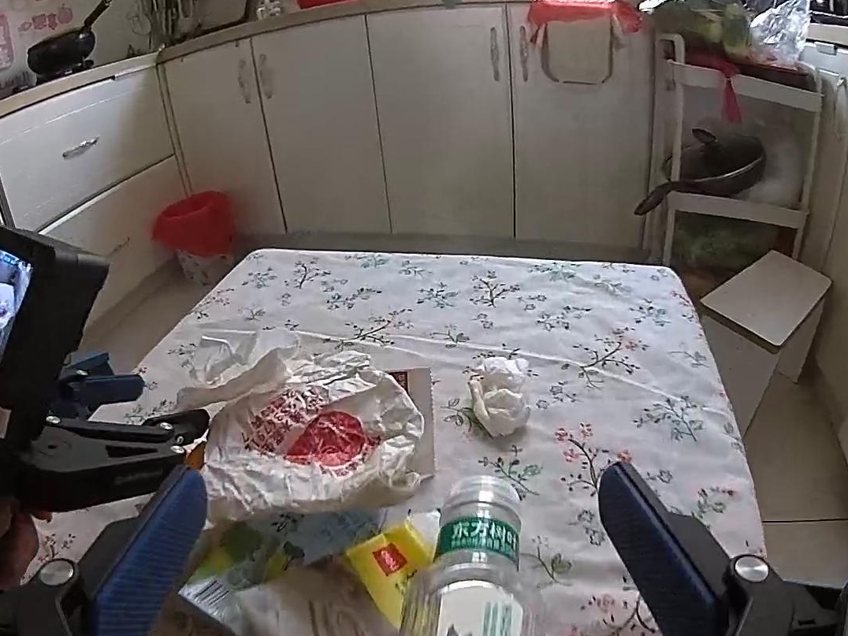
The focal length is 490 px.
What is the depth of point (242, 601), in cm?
17.8
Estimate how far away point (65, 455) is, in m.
0.15
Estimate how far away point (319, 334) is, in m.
0.43
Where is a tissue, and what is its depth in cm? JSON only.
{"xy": [500, 407], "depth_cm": 31.4}
